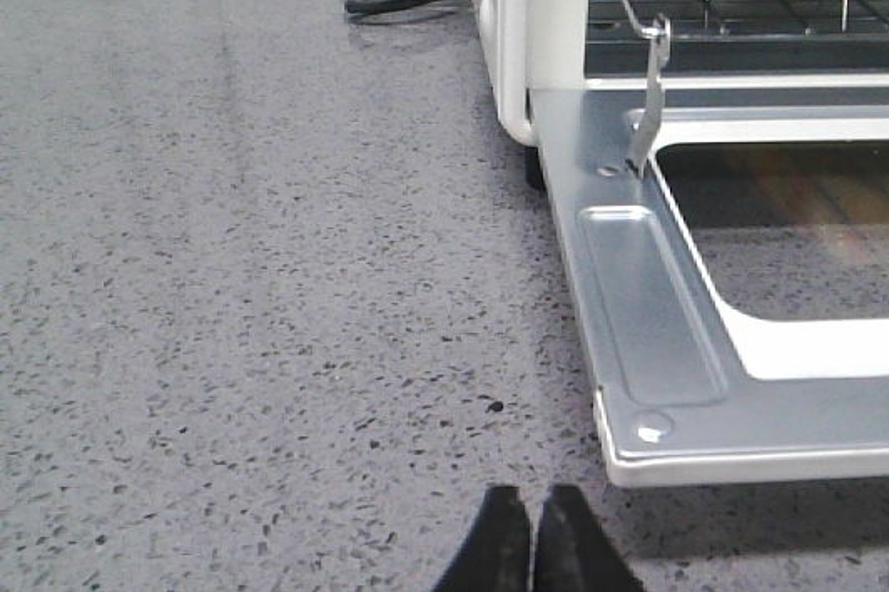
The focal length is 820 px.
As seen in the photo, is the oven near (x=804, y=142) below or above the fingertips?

above

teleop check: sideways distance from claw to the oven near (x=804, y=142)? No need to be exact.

8cm right

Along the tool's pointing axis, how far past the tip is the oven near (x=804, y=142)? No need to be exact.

16cm

